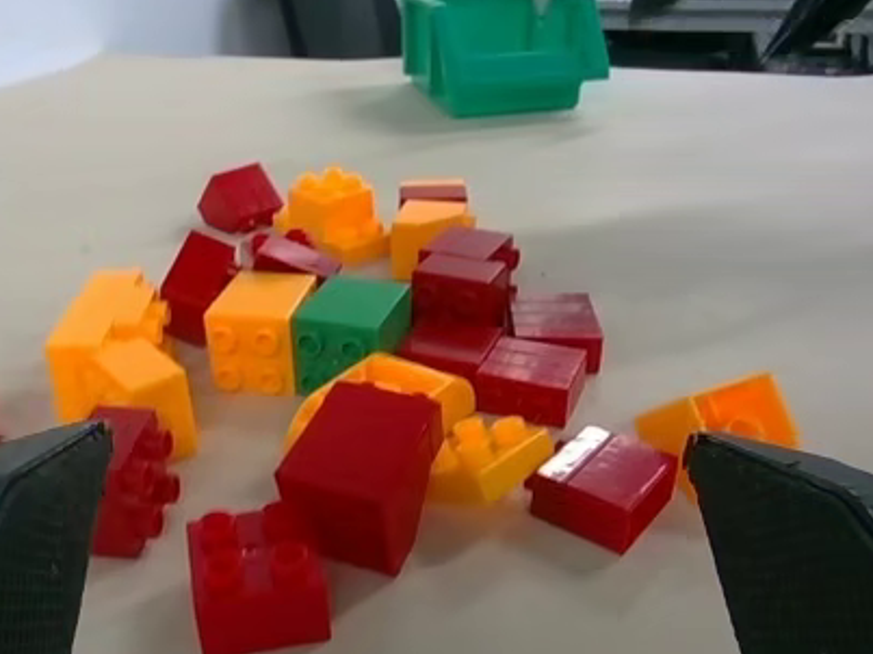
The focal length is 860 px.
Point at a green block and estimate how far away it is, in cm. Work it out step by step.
Pixel: (352, 325)
Endpoints: (293, 349), (410, 290)
Size in pixels = √((410 - 293)² + (349 - 290)²) = 131 px
True size ≈ 4.8 cm
Distance = focal length · true size / size in pixels = 860 · 4.8 / 131 = 31.5 cm
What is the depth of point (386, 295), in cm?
30.9
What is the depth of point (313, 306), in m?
0.304
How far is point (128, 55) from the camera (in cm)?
88.7
